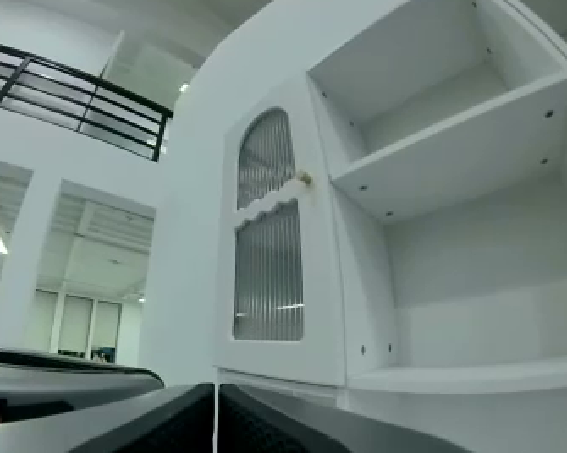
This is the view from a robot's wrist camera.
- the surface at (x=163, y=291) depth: 136 cm.
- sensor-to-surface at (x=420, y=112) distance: 61 cm.
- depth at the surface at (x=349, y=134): 63 cm.
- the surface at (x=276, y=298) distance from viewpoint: 44 cm.
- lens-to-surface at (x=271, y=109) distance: 61 cm.
